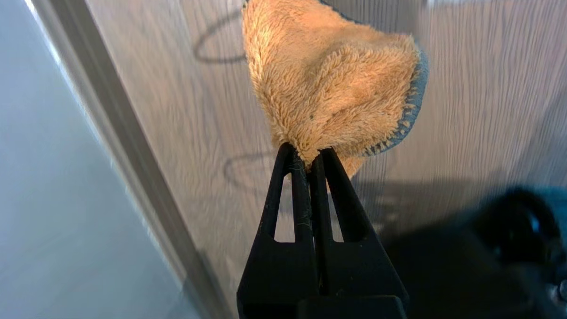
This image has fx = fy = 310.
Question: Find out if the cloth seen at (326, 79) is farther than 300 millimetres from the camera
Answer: no

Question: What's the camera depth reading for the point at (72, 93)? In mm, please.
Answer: 357 millimetres

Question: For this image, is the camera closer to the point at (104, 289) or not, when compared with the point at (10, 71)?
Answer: no

